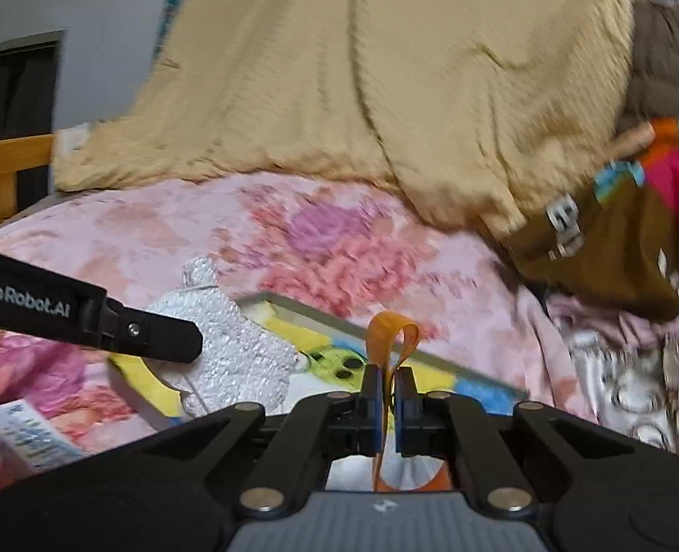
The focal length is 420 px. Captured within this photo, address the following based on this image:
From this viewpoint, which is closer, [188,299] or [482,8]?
[188,299]

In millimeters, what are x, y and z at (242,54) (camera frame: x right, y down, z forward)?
(-259, -559, 954)

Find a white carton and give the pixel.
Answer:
(28,434)

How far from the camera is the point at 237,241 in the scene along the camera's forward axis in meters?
0.665

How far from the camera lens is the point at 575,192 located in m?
0.618

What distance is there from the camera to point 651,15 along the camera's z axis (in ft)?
1.907

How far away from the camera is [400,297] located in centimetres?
62.6

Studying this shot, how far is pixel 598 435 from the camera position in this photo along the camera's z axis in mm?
68

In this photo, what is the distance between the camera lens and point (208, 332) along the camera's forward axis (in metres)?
0.199

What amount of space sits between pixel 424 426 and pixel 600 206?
64.2cm

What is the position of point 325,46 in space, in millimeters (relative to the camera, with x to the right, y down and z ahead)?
(-45, -549, 913)

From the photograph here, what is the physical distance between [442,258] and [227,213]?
37.2 centimetres

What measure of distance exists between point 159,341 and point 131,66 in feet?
4.687

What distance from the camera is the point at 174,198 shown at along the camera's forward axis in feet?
2.339

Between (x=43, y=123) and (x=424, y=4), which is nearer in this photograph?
(x=424, y=4)

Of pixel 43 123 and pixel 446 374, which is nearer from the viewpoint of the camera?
pixel 446 374

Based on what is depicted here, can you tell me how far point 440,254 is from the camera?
699 millimetres

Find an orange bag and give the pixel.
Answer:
[393,335]

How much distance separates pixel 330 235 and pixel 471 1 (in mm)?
776
